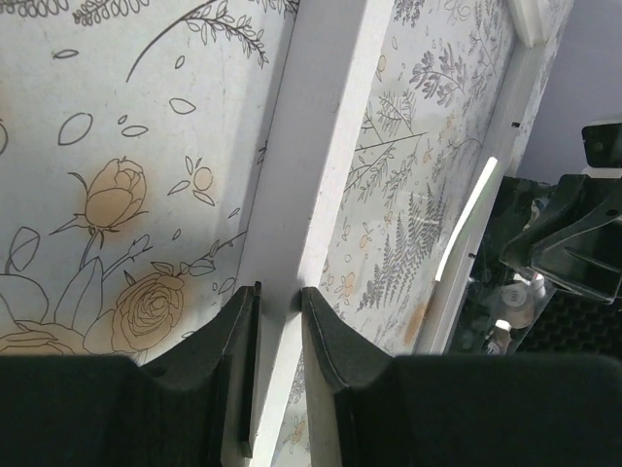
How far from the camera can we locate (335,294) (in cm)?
23.7

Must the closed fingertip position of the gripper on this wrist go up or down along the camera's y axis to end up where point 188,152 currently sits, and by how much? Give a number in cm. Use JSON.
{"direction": "up", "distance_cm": 4.4}

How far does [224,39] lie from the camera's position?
0.118 m

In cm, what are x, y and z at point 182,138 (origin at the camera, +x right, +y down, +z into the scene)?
(-3.7, -2.7, 11.6)

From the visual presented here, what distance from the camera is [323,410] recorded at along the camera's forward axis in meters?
0.075

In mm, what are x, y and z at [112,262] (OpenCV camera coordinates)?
(-53, 8, 109)

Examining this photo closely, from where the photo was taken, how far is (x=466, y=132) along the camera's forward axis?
36.1 cm

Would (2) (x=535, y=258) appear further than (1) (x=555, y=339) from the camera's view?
No

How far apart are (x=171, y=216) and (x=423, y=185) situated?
0.225 metres

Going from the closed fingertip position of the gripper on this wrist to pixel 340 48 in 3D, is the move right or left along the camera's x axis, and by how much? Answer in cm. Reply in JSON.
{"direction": "right", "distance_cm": 2.1}

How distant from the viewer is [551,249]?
0.313 meters

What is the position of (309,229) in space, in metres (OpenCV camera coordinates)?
(-0.001, -0.001, 0.142)

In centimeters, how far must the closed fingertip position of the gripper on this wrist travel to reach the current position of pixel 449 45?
20.5

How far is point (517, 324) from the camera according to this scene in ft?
1.742

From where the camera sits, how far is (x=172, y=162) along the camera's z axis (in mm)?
116

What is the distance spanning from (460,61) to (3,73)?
28.3 cm

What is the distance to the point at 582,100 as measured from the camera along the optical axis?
0.677 metres

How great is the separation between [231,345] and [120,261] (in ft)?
0.152

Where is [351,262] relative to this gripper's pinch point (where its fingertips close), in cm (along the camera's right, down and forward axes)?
(3.4, -0.4, 9.3)

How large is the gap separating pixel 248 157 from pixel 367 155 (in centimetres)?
9.2

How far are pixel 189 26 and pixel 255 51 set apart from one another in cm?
2.7

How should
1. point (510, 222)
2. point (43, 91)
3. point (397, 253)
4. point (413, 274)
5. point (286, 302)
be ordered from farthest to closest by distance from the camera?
point (510, 222) > point (413, 274) > point (397, 253) > point (286, 302) > point (43, 91)

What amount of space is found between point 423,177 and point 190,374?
0.262 meters

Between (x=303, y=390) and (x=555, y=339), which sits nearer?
(x=303, y=390)

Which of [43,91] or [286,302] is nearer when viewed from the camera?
[43,91]

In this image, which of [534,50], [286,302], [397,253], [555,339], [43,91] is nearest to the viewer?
[43,91]

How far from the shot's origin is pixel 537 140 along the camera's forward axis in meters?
0.715
